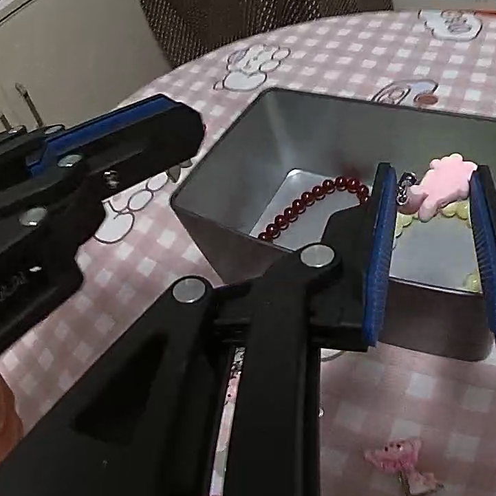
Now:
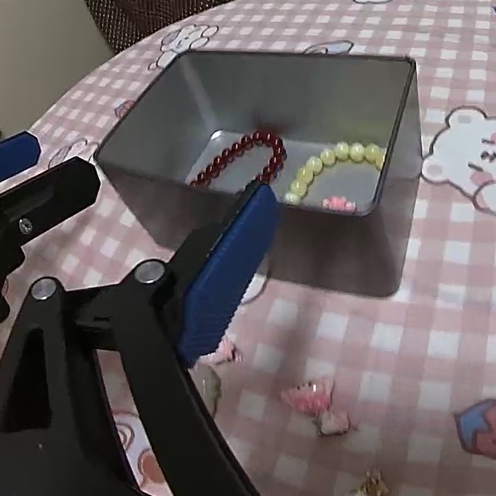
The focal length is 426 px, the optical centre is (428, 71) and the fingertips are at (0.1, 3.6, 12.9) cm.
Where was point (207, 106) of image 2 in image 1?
[286, 142]
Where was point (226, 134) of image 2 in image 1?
[304, 174]
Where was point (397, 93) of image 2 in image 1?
out of view
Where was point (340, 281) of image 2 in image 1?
[429, 343]
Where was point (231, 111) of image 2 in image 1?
[312, 148]
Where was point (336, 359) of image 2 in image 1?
[423, 419]
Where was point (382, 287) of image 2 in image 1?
[476, 352]
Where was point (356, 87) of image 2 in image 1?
[457, 144]
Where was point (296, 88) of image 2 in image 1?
[396, 133]
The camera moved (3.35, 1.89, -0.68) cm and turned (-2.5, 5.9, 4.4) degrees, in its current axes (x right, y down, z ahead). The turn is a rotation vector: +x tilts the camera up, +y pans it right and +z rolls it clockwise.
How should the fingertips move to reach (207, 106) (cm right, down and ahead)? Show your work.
Match in image 1: (286, 142)
Lens distortion: too large to triangulate
Depth ≈ 24.1 cm
Right of the camera ≈ -13.9 cm
Down from the camera ≈ 2.2 cm
Offset = (right, down, depth) - fingertips = (-13.9, 2.2, 24.1) - (0.1, 3.6, 12.9) = (-14.0, -1.4, 11.2) cm
Between the fingers? no
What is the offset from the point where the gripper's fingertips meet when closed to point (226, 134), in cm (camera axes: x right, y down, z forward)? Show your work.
Match in image 1: (304, 174)
Lens distortion: too large to triangulate
Depth ≈ 25.4 cm
Right of the camera ≈ -13.2 cm
Down from the camera ≈ 4.1 cm
Offset = (right, down, depth) - fingertips = (-13.2, 4.1, 25.4) - (0.1, 3.6, 12.9) = (-13.3, 0.5, 12.5) cm
Between the fingers? no
